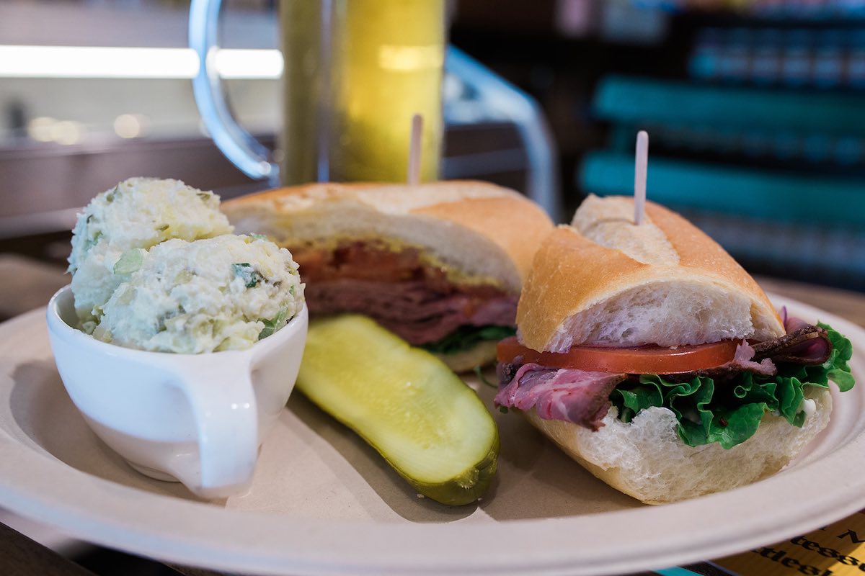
**Question:** How much more distant from the viewpoint is the crusty baguette roll located at (409, 222) than the green leaf lettuce located at (736, 397)?
**Answer:** ~0.09 m

**Question:** What distance separates the sandwich half located at (662, 356) from the camera?
**Answer:** ~0.34 m

**Question:** How far from the camera would you say the point at (827, 484) is?
**Answer:** ~0.28 m

